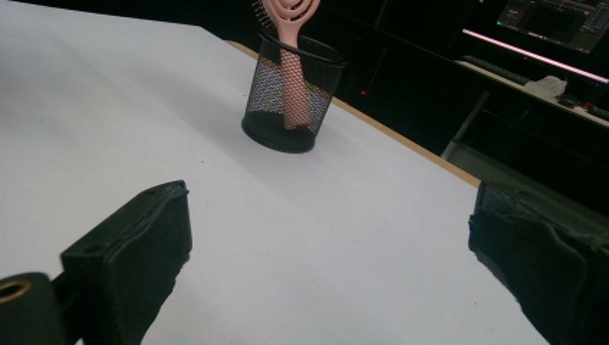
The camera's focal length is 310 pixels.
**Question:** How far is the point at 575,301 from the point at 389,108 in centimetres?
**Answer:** Approx. 187.0 cm

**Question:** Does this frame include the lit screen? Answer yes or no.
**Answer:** Yes

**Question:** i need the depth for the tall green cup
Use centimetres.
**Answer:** Not found

